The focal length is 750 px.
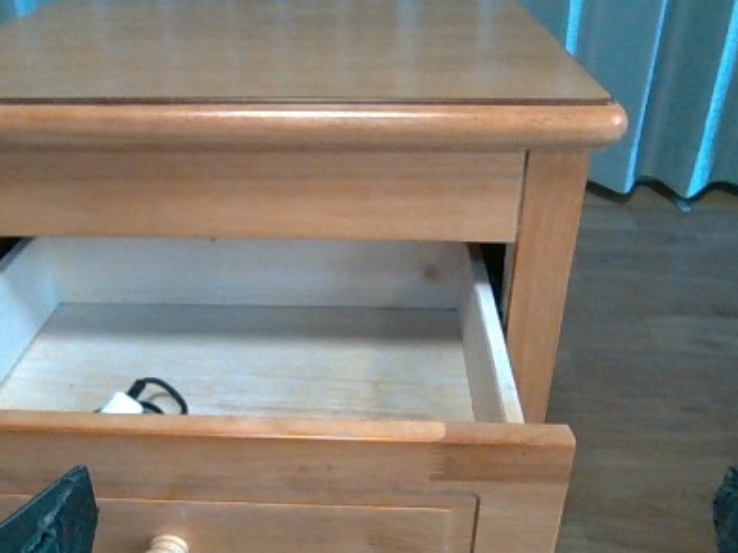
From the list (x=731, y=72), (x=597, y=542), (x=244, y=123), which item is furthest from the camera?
(x=731, y=72)

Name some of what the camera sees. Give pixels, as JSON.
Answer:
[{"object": "charger", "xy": [131, 402]}]

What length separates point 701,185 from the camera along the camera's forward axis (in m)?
1.53

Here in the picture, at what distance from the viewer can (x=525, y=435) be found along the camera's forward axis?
1.050 ft

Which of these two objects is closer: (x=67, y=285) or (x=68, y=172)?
(x=68, y=172)

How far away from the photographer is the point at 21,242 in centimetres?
56.1

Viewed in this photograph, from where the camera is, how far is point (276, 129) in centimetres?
43.3

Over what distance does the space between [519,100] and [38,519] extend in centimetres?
39.4

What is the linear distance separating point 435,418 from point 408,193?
148mm

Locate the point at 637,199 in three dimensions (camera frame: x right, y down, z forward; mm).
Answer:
(537, -154, 1546)

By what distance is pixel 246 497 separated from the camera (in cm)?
33.5

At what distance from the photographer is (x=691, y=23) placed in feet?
4.66

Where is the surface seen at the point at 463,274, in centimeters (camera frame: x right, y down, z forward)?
(7.0, -0.1, 56.6)

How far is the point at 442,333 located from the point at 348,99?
0.701 feet

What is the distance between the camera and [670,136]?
1517mm

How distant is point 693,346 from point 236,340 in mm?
772

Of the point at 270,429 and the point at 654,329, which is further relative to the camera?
the point at 654,329

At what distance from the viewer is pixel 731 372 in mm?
1039
